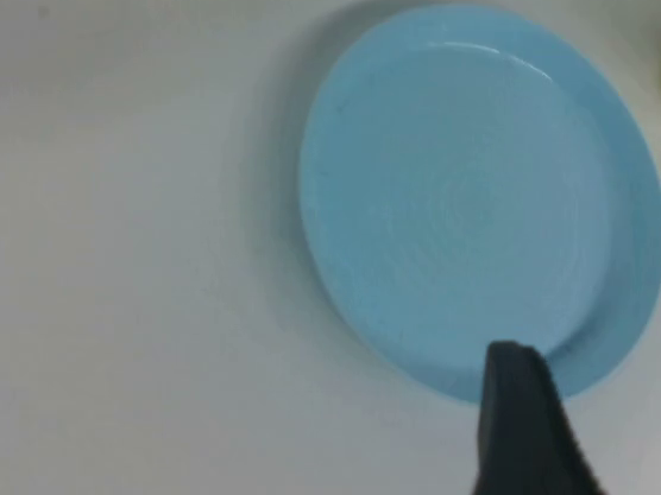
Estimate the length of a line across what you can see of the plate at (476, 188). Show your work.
Real size ≈ 16.1 cm
Edges: (474, 5), (487, 343)
Size in pixels = √((487 - 474)² + (343 - 5)²) = 338 px
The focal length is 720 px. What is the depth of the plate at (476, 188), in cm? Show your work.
Depth = focal length × real size / size in pixels = 720 × 16.1 / 338 = 34.3 cm
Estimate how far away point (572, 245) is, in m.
0.348
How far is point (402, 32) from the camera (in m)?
0.338
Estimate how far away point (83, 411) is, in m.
0.258
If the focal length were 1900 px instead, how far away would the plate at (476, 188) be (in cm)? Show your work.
Depth = focal length × real size / size in pixels = 1900 × 16.1 / 338 = 90.5 cm
